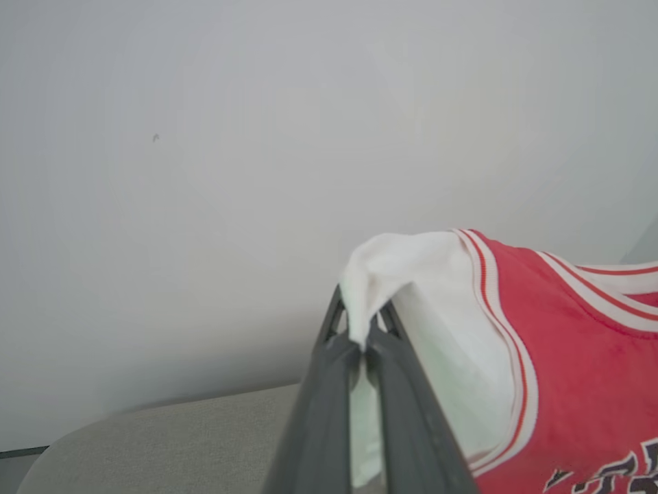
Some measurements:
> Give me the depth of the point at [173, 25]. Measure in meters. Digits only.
0.293
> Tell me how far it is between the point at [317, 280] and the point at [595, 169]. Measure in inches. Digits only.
15.9
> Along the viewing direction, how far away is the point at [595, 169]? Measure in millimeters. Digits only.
404
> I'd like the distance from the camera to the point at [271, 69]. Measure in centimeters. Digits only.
31.8
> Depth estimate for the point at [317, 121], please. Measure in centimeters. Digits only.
34.9
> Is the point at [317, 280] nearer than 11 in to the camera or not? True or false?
false
